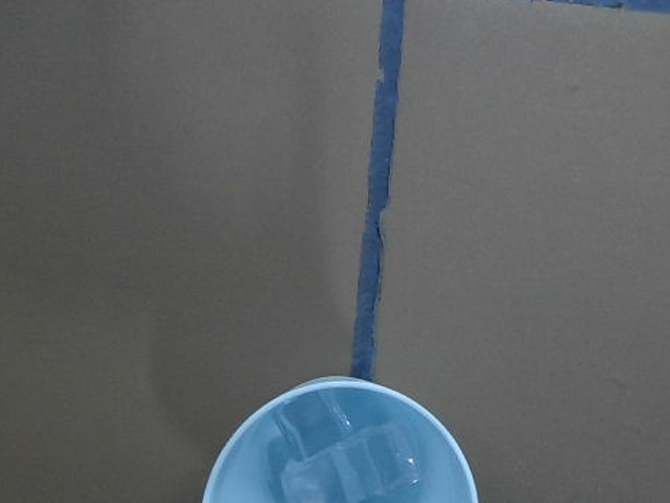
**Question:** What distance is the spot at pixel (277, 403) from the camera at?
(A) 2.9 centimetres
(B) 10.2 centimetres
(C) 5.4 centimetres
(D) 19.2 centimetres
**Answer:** (D)

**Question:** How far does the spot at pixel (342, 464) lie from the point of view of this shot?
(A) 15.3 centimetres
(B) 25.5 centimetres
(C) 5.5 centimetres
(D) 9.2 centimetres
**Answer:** (B)

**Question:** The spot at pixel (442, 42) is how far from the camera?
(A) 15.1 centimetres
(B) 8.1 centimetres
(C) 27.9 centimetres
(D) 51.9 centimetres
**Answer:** (C)

